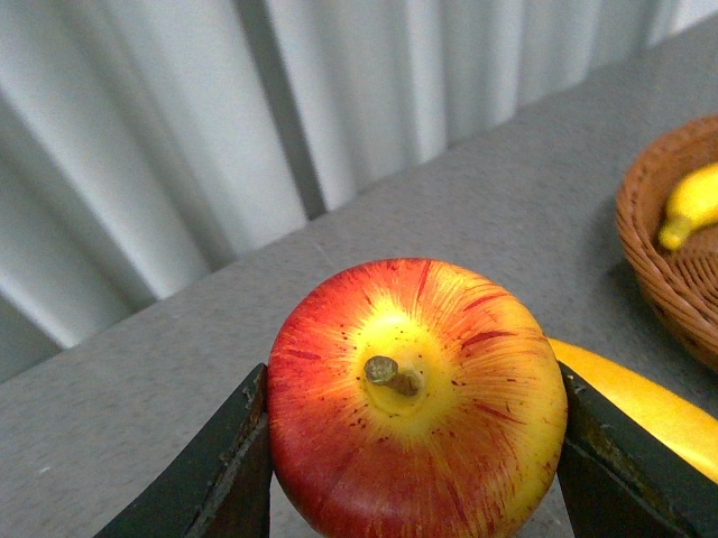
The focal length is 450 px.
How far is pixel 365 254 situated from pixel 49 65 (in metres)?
0.255

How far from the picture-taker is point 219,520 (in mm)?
62

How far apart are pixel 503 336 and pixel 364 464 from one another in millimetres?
35

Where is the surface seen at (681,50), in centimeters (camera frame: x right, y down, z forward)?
(40.7, -28.4, 56.1)

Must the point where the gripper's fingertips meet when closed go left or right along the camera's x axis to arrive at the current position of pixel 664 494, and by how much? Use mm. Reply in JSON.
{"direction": "right", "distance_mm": 33}

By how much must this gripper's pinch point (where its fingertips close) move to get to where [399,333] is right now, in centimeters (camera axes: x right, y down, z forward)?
(-0.1, -1.0, -1.1)

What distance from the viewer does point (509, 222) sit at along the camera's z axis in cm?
39.0

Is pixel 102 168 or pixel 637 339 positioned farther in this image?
pixel 102 168

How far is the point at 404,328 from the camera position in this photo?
0.300ft

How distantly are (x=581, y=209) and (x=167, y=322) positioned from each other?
1.207 ft

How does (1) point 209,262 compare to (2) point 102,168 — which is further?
(1) point 209,262

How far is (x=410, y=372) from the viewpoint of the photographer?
87 millimetres

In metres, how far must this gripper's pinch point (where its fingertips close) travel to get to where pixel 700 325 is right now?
0.194

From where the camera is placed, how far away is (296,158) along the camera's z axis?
41.4cm

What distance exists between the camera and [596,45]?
53.6 cm

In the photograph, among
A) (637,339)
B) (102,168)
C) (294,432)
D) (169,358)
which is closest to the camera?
(294,432)

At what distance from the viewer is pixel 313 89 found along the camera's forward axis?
0.374 metres

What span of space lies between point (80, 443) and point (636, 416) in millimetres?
342

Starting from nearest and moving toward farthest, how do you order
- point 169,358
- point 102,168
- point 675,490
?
point 675,490, point 102,168, point 169,358

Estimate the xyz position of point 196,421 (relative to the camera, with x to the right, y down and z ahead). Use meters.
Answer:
(-0.110, 0.099, 0.302)

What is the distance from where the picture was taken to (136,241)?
35.9cm

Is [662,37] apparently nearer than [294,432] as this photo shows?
No

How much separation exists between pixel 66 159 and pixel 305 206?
0.678 feet

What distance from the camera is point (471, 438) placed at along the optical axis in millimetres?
77

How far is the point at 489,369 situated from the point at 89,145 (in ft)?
1.053

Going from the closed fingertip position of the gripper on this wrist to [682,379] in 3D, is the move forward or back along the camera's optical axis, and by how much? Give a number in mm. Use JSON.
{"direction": "forward", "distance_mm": 163}

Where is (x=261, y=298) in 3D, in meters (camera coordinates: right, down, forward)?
(-0.082, 0.019, 0.379)
